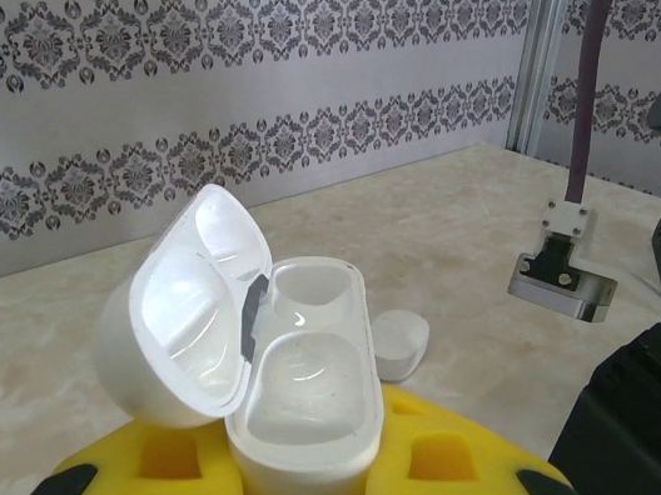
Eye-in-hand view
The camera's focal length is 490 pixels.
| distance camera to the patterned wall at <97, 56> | 432 mm. |
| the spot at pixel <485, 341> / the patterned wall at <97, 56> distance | 418 mm. |
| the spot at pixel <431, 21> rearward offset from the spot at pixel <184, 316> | 588 mm. |
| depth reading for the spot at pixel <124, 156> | 483 mm. |
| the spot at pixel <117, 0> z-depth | 424 mm. |
